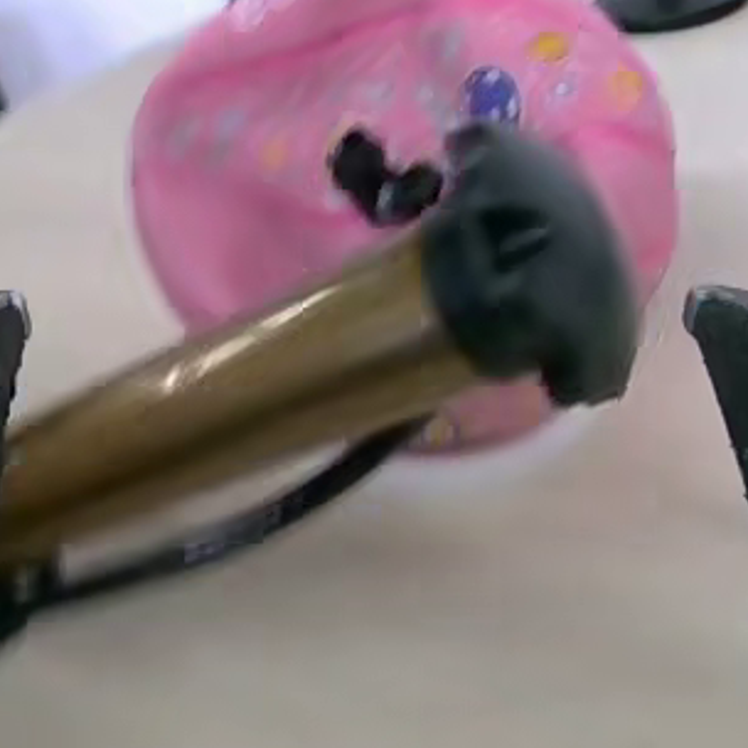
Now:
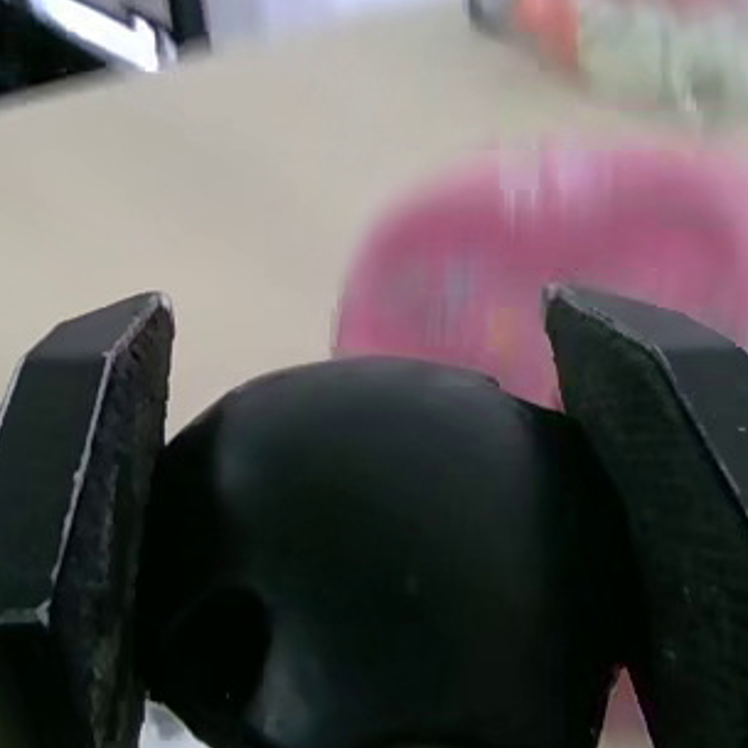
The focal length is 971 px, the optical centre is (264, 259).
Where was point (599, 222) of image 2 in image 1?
[321, 23]
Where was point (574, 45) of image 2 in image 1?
hidden
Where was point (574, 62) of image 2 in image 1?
hidden
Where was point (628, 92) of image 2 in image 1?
hidden
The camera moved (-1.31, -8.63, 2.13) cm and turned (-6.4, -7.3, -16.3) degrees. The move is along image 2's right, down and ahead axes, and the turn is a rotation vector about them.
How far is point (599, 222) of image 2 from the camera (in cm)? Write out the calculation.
In image 1: (321, 23)
Lens distortion: small
With the camera's turn undone = (321, 23) rotated by (6.4, 7.3, 16.3) degrees = (533, -55)
Parallax in y = -55 - 222 = -277 px
Pixels from centre = -55 - 259 = -314 px
Depth = (focal length * move down - pixels from centre * move ahead) / parallax = (971 * (-8.63) - (-314) * 2.13) / (-277) = (-8379.73 - (-668.82)) / (-277) = -7710.91 / (-277) = 27.8 cm
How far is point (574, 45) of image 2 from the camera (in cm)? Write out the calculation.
In image 1: hidden, so can't triangulate
Depth ~ 66.0 cm
